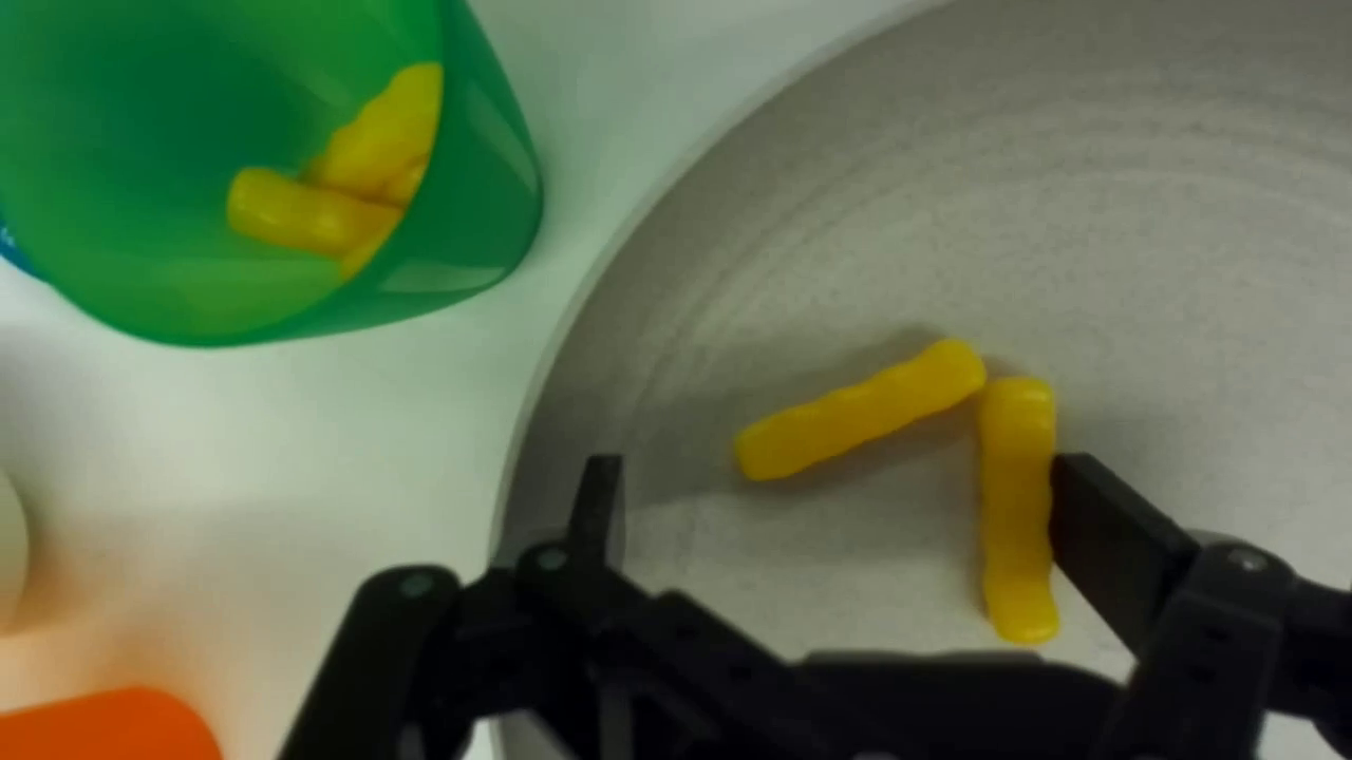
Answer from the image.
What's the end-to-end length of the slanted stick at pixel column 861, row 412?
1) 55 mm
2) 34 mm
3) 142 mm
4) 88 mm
1
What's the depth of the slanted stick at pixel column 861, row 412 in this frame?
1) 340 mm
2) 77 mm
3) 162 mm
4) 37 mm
3
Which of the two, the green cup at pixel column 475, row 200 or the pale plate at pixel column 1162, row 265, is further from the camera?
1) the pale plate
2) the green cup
1
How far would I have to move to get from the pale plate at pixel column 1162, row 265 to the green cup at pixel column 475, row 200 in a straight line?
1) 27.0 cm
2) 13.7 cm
2
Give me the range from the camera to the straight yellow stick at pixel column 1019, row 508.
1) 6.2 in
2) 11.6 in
1
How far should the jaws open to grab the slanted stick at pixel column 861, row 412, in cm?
1.3 cm
